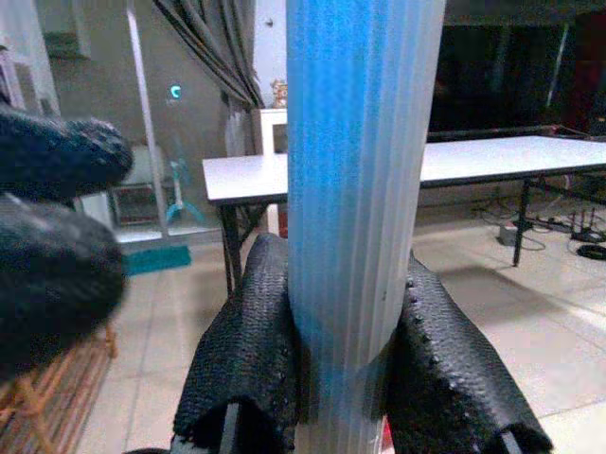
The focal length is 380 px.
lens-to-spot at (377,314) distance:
6 cm
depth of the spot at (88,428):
110 cm
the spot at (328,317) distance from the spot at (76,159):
9 cm
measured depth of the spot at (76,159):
11 cm
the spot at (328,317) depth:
6 cm
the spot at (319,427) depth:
7 cm
